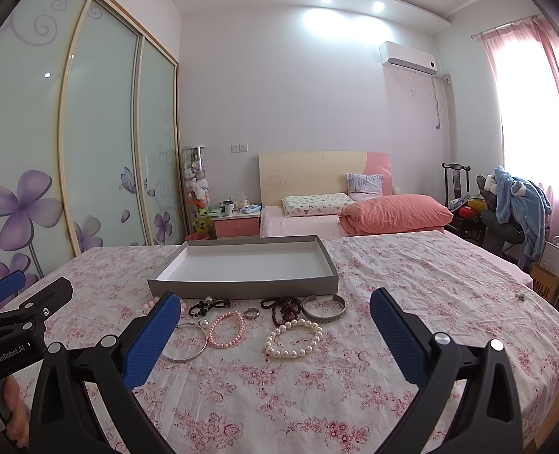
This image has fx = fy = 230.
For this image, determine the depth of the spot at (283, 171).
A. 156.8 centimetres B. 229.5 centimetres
B
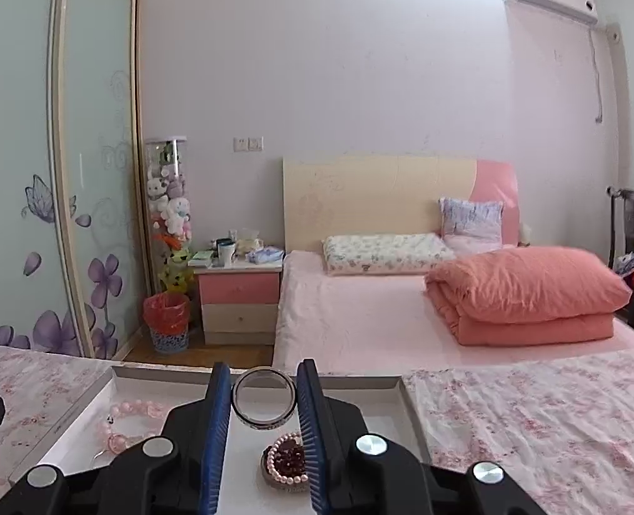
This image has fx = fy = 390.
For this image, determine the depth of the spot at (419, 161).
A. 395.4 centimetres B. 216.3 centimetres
B
